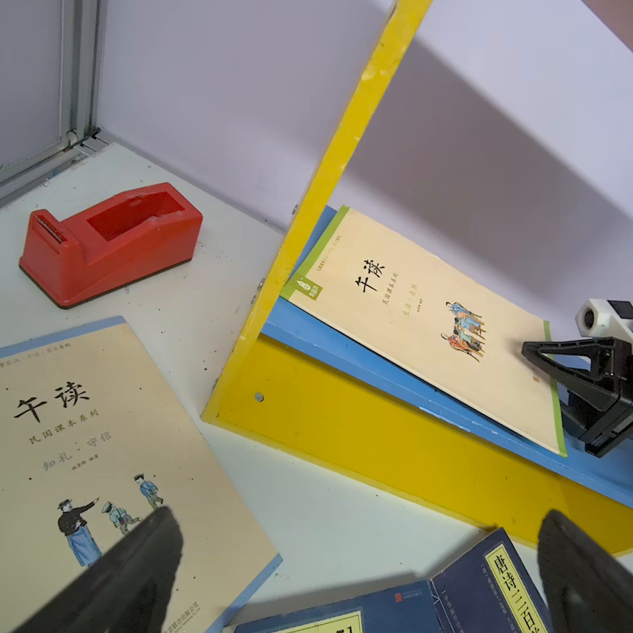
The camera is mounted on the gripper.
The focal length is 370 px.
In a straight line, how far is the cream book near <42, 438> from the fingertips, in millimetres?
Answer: 298 millimetres
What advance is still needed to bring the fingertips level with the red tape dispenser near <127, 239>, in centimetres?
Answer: 28.1 centimetres
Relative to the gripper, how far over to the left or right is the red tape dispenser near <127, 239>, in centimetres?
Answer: Left by 22.0 centimetres
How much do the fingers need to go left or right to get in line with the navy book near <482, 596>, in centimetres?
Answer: Right by 12.4 centimetres
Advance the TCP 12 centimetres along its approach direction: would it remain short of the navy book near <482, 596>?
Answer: Yes
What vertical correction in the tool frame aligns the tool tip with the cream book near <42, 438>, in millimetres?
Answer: Down by 113 millimetres
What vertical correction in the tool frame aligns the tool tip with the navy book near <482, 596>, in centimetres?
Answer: Down by 31.9 centimetres
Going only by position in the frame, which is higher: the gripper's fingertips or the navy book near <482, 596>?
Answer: The gripper's fingertips
